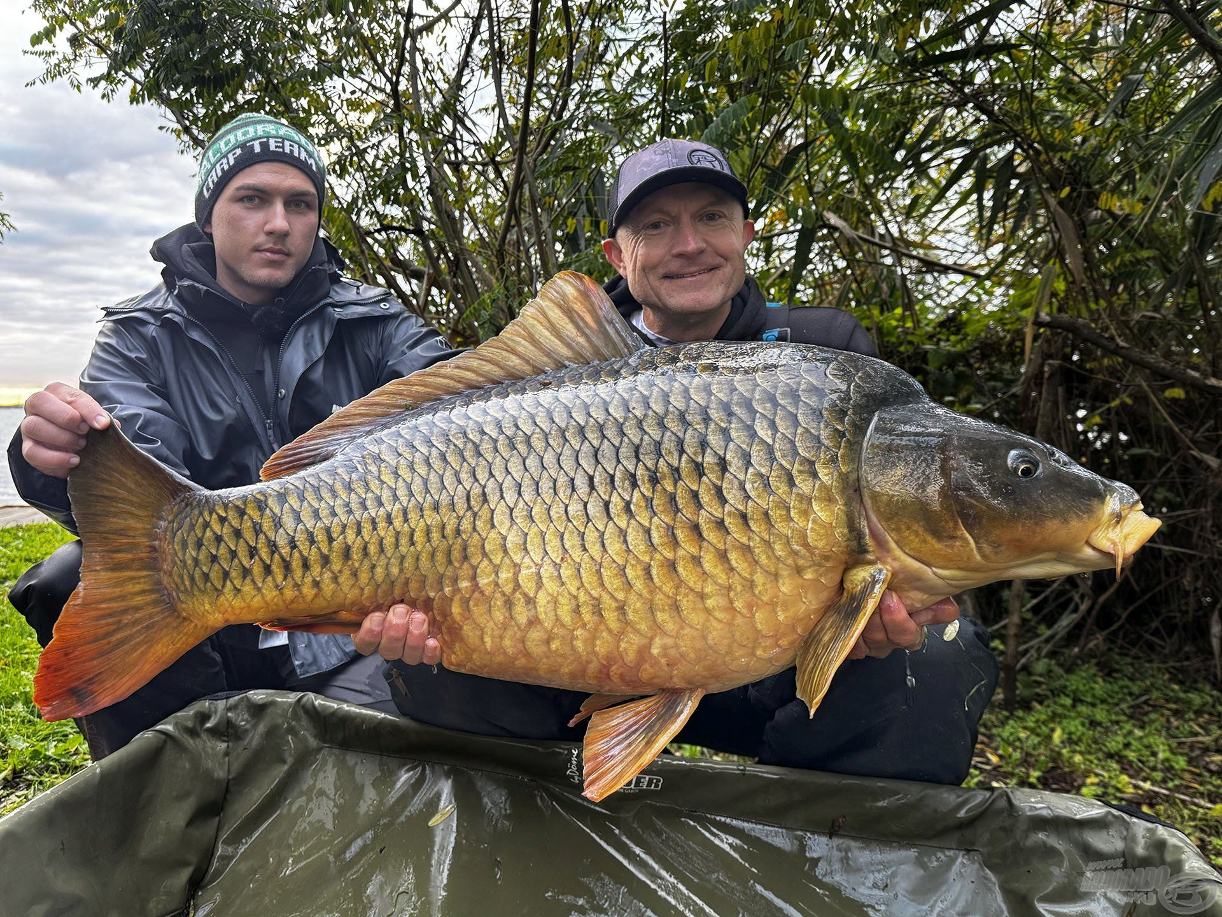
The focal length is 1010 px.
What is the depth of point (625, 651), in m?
0.994
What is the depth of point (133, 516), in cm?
105.3
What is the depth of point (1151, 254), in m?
1.796
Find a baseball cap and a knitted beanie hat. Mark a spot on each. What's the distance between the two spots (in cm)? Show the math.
Baseball cap: at (670, 172), depth: about 138.2 cm
Knitted beanie hat: at (251, 152), depth: about 164.8 cm
Offset in the image plane: about 67.8 cm
Depth offset = 164.8 - 138.2 = 26.6 cm
Total distance = sqrt(offset in the image plane^2 + depth offset^2) = sqrt(67.8^2 + 26.6^2) = 72.8 cm
